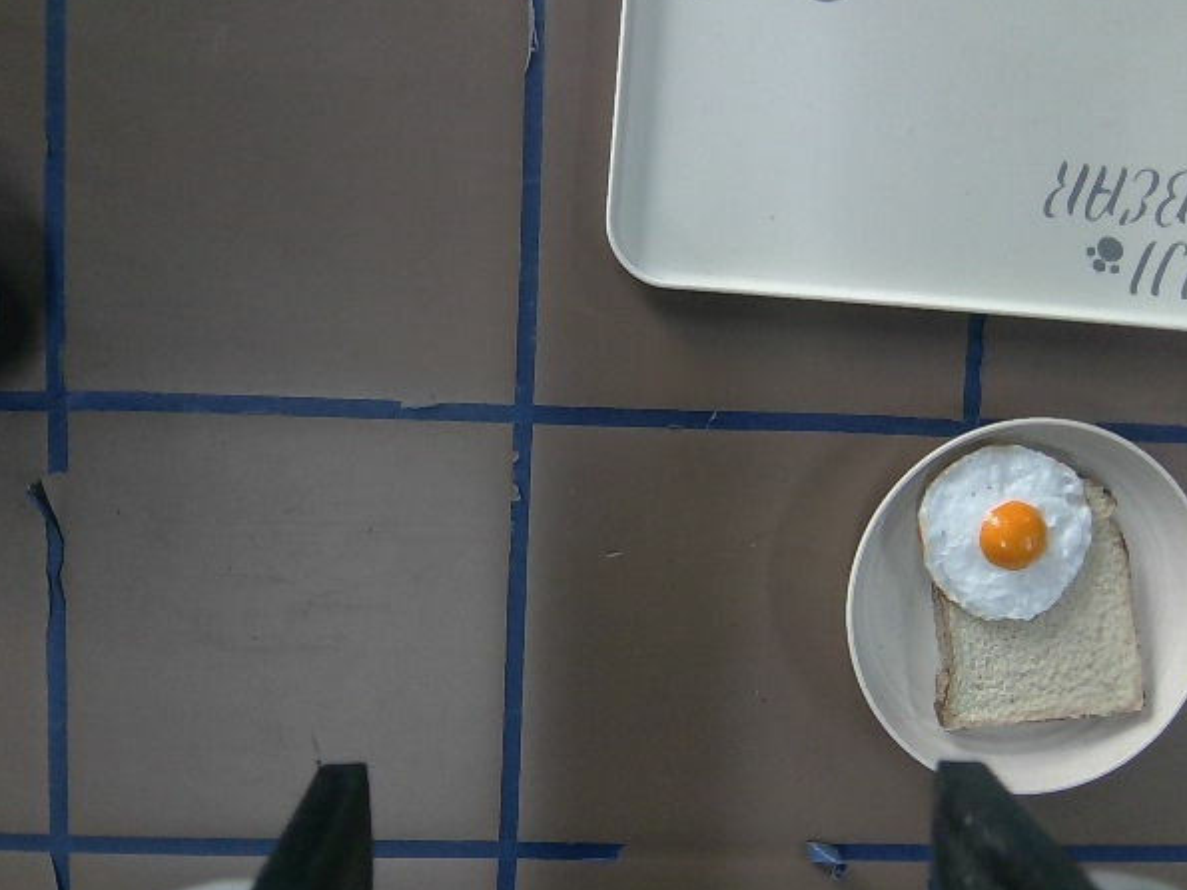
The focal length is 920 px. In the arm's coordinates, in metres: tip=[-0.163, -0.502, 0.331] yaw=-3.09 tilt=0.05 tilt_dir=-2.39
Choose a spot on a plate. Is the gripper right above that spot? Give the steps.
Plate: at (1052, 755)
Where the gripper would land: (570, 517)
Gap right in the picture ~ 0.259 m
Gap up in the picture ~ -0.134 m
Picture right, in the arm's axes = (cos(yaw), sin(yaw)) = (cos(-3.09), sin(-3.09)) = (-0.999, -0.052)
Picture up, in the arm's axes = (-sin(yaw), cos(yaw)) = (0.052, -0.999)
Move = gap right * picture right + gap up * picture up = 0.259 * (-0.999, -0.052) + (-0.134) * (0.052, -0.999) = (-0.266, 0.120) m
Target = tip + move = (-0.163, -0.502) + (-0.266, 0.120) = (-0.429, -0.382) m
Length of the move = sqrt((-0.266)**2 + 0.120**2) = 0.292 m
Lined up (within 0.02 m)? 0.292 >= 0.02, so no
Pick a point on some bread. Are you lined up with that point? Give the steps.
Bread: at (1066, 661)
Where the gripper would land: (570, 517)
Gap right in the picture ~ 0.264 m
Gap up in the picture ~ -0.081 m
Picture right, in the arm's axes = (cos(yaw), sin(yaw)) = (cos(-3.09), sin(-3.09)) = (-0.999, -0.052)
Picture up, in the arm's axes = (-sin(yaw), cos(yaw)) = (0.052, -0.999)
Move = gap right * picture right + gap up * picture up = 0.264 * (-0.999, -0.052) + (-0.081) * (0.052, -0.999) = (-0.268, 0.067) m
Target = tip + move = (-0.163, -0.502) + (-0.268, 0.067) = (-0.431, -0.435) m
Length of the move = sqrt((-0.268)**2 + 0.067**2) = 0.276 m
Lined up (within 0.02 m)? 0.276 >= 0.02, so no
